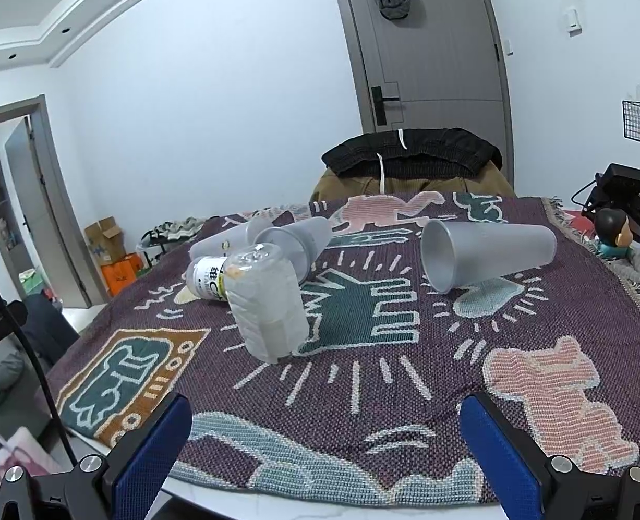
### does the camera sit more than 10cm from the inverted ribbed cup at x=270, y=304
Yep.

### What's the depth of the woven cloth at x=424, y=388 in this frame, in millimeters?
238mm.

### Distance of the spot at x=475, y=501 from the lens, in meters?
Looks like 0.138m.

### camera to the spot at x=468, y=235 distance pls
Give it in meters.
Around 0.328m.

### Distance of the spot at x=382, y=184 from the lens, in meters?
That's 0.837m.

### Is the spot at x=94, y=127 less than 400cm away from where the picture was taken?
Yep.

